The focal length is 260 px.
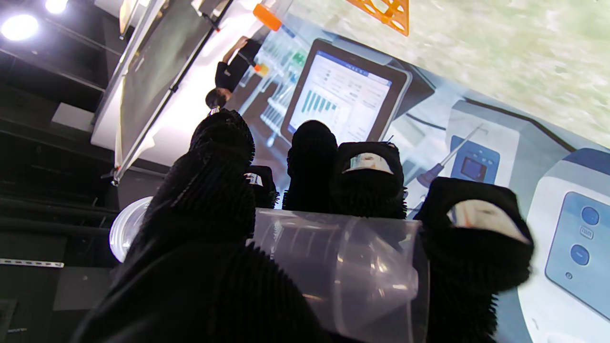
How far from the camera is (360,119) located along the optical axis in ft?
2.56

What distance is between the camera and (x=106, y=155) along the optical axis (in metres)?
3.37

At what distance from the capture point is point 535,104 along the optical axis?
0.34 m

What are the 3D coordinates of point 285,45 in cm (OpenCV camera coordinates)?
(-6.5, -48.3, 100.8)

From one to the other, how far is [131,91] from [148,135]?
0.83 metres

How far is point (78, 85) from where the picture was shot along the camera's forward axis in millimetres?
3419

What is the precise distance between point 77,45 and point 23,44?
551 mm

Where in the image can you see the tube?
(333, 267)

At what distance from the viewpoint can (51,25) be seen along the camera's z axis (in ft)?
10.79

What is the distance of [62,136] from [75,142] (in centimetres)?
15.3

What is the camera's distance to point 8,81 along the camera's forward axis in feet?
10.36

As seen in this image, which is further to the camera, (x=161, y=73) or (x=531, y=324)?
(x=161, y=73)

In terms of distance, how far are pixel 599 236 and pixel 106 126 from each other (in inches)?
166.59

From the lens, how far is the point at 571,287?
15.77 inches

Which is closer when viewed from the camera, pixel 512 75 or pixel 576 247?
pixel 512 75

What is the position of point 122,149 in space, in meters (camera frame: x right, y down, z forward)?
(-1.100, -0.128, 1.583)

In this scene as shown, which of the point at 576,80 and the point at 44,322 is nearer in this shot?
the point at 576,80

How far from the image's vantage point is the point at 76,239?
2671mm
